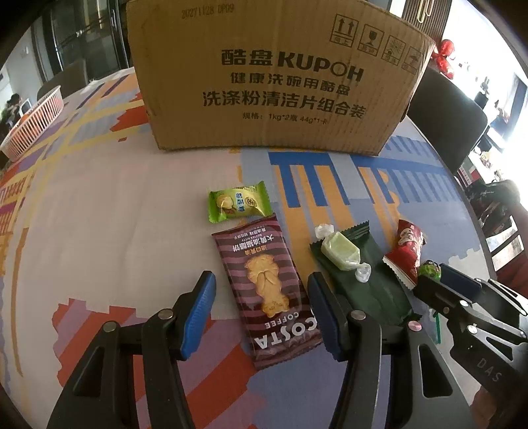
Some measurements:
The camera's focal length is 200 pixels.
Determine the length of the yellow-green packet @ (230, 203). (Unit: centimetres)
Approximately 4.3 cm
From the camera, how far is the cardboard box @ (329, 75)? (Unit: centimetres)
Approximately 11.1 cm
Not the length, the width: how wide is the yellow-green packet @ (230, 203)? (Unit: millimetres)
Approximately 21 mm
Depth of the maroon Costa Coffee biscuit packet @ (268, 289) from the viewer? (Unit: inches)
Approximately 4.5 in
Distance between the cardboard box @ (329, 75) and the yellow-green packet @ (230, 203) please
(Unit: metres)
Approximately 0.119 m
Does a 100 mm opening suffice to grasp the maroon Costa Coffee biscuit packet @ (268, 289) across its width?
Yes
